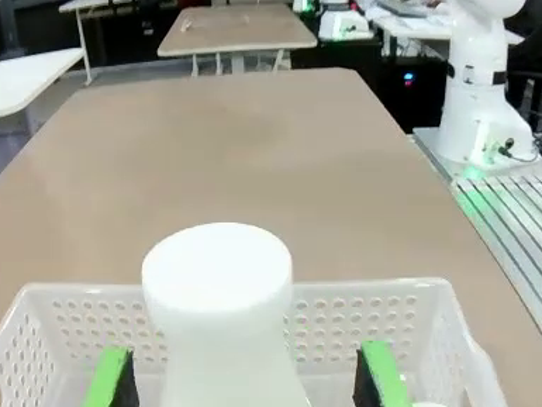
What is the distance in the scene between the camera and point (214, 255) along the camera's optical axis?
6.75 inches

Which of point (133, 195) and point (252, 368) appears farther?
point (133, 195)

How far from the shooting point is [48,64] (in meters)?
1.319

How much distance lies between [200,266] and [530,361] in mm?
295

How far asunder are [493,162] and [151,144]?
1.975ft

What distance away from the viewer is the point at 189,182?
1.991 feet

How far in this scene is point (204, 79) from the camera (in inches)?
40.15

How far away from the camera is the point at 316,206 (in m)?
0.545

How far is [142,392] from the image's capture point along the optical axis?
328 millimetres

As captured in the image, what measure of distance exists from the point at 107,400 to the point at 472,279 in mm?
384

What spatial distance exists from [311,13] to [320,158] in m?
2.003

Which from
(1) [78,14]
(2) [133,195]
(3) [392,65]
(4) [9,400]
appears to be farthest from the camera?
(1) [78,14]

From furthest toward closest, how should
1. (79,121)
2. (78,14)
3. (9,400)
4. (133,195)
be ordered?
(78,14) → (79,121) → (133,195) → (9,400)

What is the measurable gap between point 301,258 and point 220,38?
1.678 m

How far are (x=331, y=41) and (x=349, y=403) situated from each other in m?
1.745

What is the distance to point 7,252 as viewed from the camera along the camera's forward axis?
0.487 m

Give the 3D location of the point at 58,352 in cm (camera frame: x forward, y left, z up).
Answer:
(33.7, 15.4, -10.8)

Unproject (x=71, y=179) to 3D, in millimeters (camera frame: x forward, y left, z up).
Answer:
(639, 263, 33)

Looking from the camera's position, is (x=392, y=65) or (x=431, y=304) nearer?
(x=431, y=304)

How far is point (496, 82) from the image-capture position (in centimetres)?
84.7

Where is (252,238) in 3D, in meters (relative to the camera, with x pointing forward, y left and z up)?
(0.178, 0.006, -0.012)

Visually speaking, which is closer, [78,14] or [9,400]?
[9,400]

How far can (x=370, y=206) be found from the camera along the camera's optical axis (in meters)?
0.545
